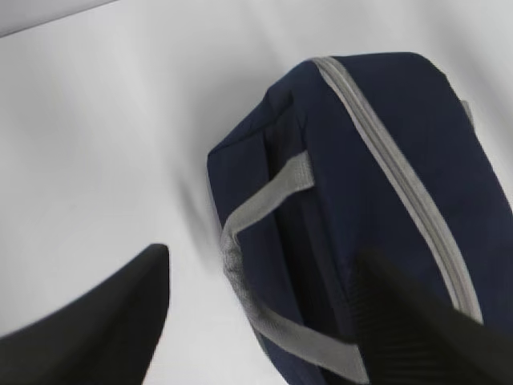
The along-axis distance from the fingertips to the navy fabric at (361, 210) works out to 71 millimeters.
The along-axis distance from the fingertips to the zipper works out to 78 millimeters.
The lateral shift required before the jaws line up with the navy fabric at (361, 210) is 48 millimeters to the right.
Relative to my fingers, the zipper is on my right.
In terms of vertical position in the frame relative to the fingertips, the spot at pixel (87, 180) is further up.
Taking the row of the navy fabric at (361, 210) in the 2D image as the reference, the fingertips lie below it.
